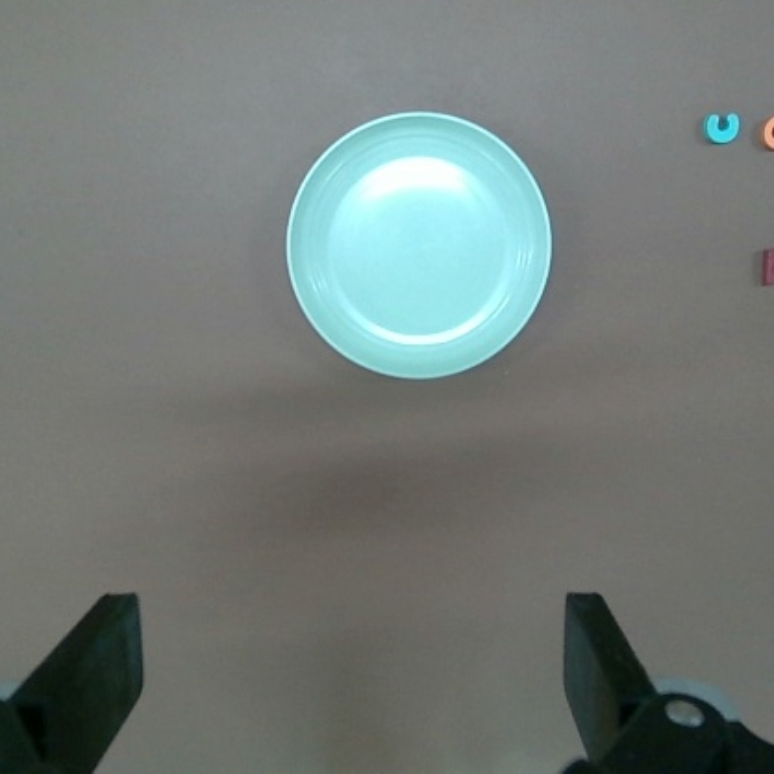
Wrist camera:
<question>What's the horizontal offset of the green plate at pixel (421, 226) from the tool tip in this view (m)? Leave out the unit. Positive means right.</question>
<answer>0.026</answer>
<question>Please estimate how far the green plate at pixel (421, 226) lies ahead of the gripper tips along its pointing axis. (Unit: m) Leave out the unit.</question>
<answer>0.398</answer>
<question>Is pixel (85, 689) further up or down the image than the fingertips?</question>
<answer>down</answer>
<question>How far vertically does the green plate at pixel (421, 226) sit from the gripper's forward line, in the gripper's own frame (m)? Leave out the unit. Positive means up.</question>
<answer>0.113</answer>
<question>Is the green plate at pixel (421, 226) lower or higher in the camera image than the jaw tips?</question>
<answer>higher</answer>
